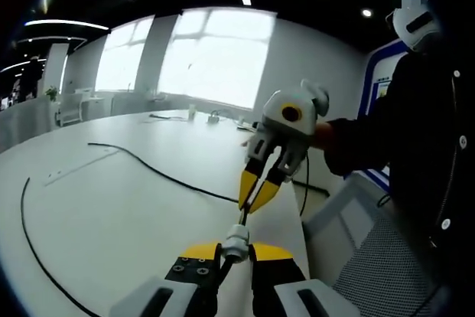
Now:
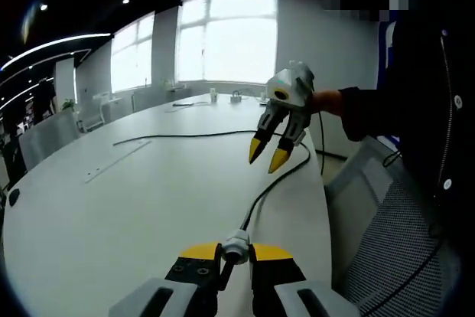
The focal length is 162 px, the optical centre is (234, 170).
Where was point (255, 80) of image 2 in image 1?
[235, 103]
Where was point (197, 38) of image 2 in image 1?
[188, 51]
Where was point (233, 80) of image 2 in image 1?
[214, 100]
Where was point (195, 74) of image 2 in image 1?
[178, 88]
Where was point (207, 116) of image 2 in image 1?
[182, 133]
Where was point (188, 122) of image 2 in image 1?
[162, 136]
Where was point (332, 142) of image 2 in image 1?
[304, 172]
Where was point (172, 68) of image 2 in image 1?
[157, 77]
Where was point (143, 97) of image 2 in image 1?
[123, 102]
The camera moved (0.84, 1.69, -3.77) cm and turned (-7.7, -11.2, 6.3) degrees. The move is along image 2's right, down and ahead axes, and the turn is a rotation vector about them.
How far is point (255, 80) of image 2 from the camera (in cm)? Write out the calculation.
In image 1: (235, 103)
Lens distortion: too large to triangulate
Depth ≈ 225.3 cm
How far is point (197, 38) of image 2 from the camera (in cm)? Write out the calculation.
In image 1: (188, 51)
Lens distortion: too large to triangulate
Depth ≈ 214.9 cm
